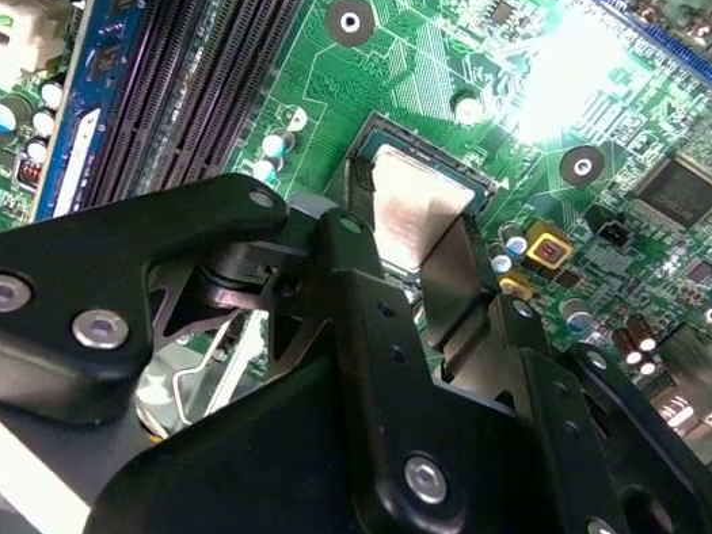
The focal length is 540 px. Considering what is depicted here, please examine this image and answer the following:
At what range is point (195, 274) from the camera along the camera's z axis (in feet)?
0.341

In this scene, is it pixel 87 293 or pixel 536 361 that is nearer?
pixel 87 293

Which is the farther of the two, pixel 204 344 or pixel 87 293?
pixel 204 344

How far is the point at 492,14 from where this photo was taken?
0.426 ft

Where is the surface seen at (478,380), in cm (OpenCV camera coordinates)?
(2.6, 2.4, 11.2)

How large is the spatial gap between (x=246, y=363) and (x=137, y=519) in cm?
12.2

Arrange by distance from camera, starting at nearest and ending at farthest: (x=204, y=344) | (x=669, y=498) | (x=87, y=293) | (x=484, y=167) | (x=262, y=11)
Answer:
(x=87, y=293) → (x=669, y=498) → (x=262, y=11) → (x=484, y=167) → (x=204, y=344)

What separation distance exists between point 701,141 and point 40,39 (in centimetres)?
17.0

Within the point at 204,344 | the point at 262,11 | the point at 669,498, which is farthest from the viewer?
the point at 204,344

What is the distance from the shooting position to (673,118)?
0.141 meters

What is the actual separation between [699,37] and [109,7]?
0.365 feet

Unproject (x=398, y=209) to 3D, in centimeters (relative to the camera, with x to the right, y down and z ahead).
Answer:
(1.2, -1.7, 15.5)

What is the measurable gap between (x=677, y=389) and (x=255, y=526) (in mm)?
177

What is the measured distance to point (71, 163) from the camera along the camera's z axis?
132mm

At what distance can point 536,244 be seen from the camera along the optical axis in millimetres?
156

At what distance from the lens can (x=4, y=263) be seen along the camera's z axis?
0.069m

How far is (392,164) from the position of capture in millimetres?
148

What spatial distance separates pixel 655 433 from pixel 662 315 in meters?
0.085

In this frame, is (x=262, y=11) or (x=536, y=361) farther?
(x=262, y=11)

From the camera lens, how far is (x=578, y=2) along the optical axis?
127mm

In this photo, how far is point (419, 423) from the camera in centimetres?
7.3

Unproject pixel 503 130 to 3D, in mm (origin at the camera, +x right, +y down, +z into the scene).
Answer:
(41, -38, 146)

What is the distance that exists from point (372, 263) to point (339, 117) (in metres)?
0.059
